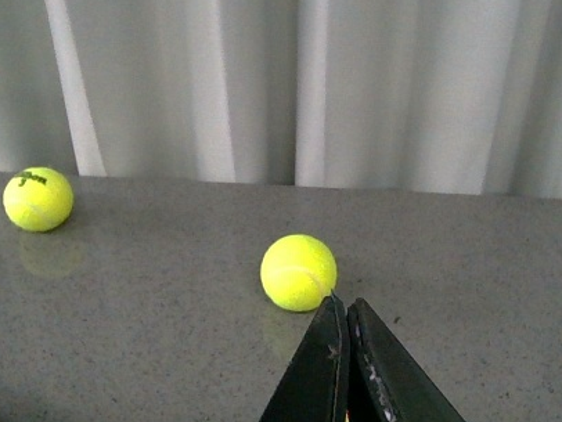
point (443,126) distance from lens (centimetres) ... 64.0
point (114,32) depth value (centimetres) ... 61.6
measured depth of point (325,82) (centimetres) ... 60.4
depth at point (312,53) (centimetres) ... 59.4
